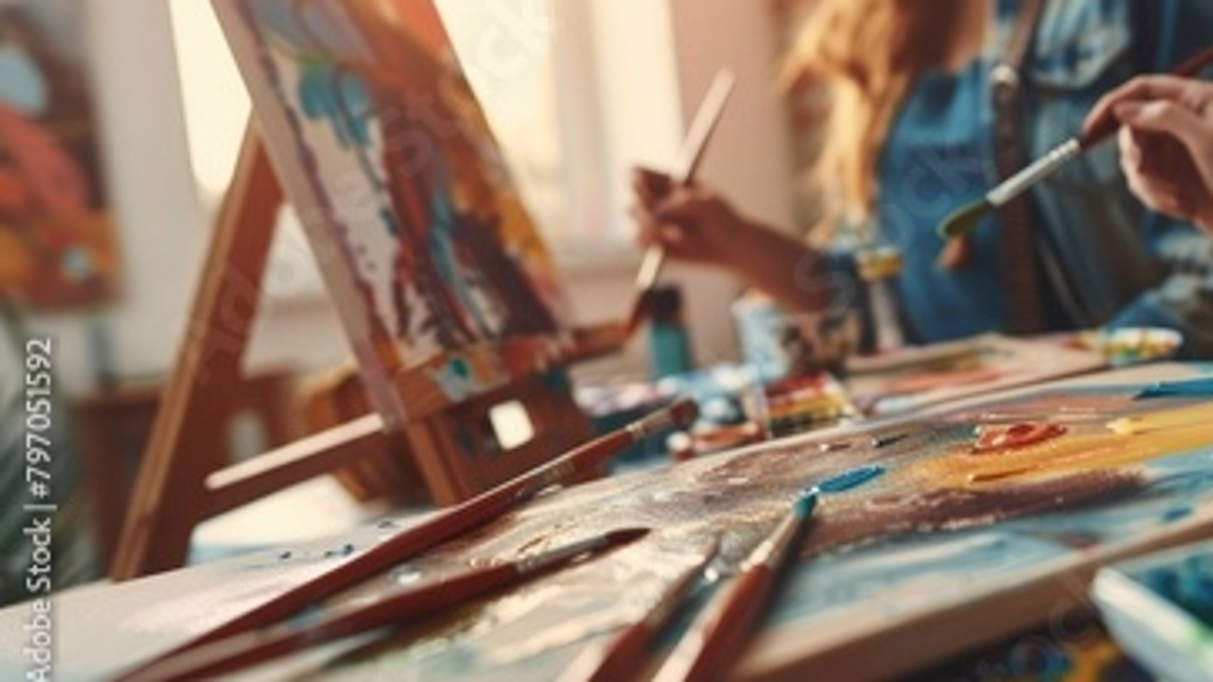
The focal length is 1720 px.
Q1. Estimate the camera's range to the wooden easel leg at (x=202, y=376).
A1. 113.2 centimetres

